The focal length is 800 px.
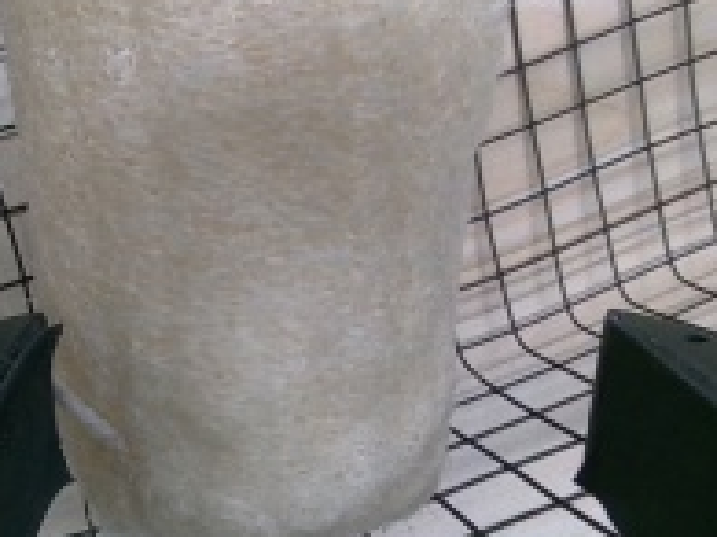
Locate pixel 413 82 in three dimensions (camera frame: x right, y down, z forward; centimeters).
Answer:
(0.5, -1.8, 7.8)

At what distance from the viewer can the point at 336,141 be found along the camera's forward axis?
7.5 centimetres

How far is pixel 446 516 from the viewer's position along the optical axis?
17.8cm

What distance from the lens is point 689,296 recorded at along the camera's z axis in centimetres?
19.1

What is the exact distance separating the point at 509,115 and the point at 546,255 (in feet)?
0.10

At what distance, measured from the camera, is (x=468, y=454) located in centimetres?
17.7

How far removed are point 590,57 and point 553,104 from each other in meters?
0.01

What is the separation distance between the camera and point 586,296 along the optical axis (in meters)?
0.18

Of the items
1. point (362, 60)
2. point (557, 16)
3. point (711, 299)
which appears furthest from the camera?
point (711, 299)

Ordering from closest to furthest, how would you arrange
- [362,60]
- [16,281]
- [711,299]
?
[362,60]
[16,281]
[711,299]

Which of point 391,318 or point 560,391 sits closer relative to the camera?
point 391,318

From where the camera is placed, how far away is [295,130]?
0.07 m

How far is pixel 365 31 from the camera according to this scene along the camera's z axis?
0.241ft

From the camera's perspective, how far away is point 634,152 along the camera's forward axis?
177mm

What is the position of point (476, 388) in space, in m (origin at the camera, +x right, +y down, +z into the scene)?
(0.024, 0.026, 0.174)

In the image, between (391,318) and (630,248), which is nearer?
(391,318)

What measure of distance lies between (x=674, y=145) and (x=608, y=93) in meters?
0.02

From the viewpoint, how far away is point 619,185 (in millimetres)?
178

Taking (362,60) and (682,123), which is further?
(682,123)

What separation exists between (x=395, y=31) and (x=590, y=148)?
0.11 m

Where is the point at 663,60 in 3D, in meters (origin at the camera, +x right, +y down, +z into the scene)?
(0.062, -0.043, 0.177)

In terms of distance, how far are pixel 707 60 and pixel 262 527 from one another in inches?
5.70
